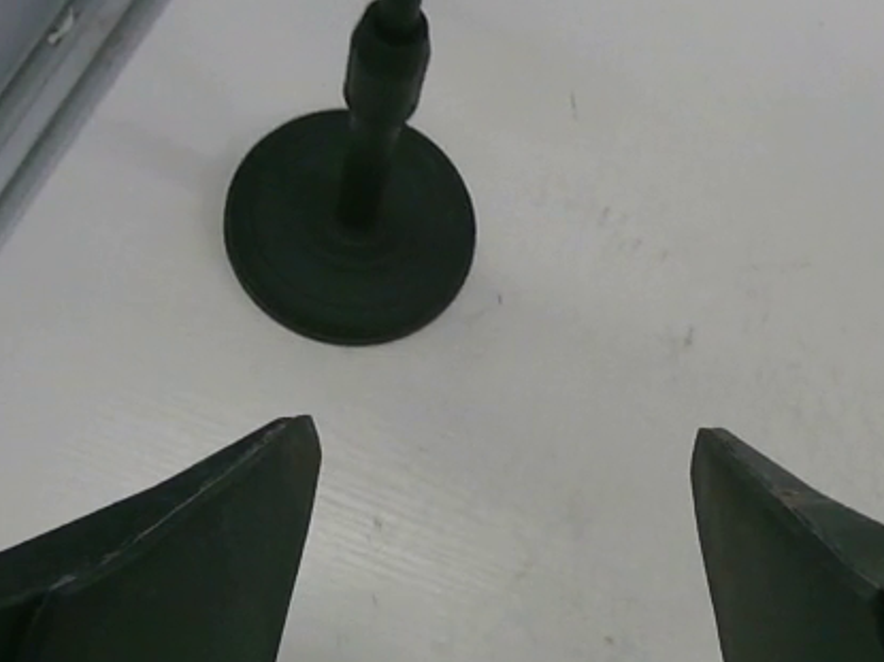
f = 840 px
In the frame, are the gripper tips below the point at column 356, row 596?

no

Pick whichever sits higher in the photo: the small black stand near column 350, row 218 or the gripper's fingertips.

the small black stand near column 350, row 218

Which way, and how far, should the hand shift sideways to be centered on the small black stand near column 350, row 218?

2.9 inches left

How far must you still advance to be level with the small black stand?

7.2 inches

